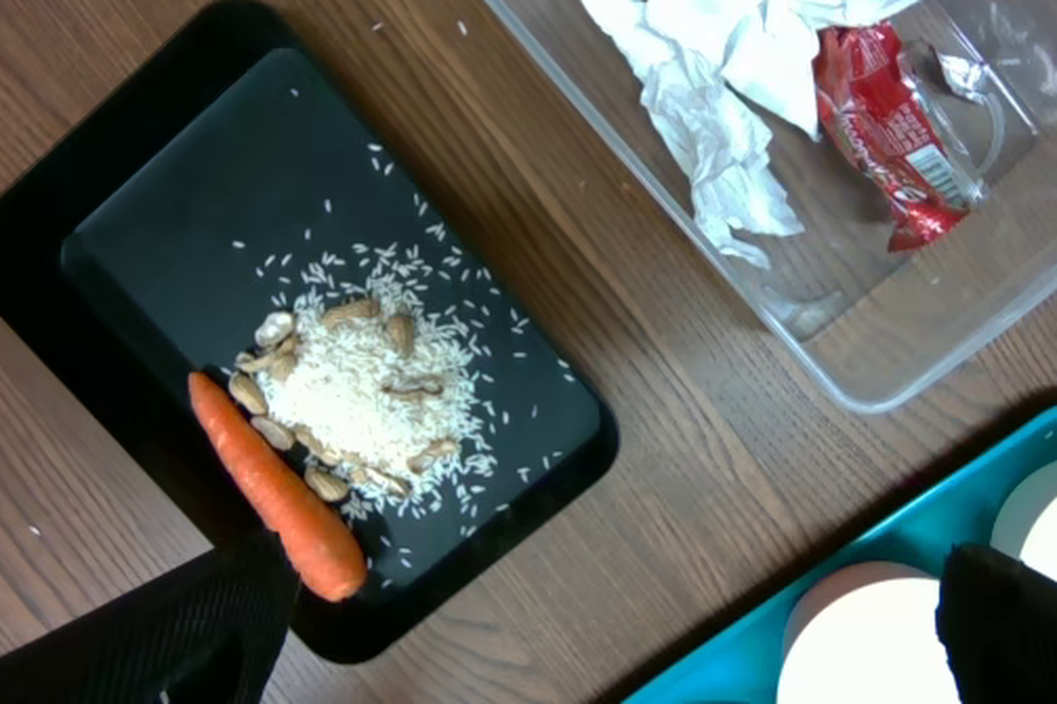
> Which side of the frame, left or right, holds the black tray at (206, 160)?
left
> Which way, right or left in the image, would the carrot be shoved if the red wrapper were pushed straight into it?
left
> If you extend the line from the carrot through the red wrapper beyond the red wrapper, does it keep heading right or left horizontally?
right
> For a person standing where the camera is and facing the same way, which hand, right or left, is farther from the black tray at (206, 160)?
right
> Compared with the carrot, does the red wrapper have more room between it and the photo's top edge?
no
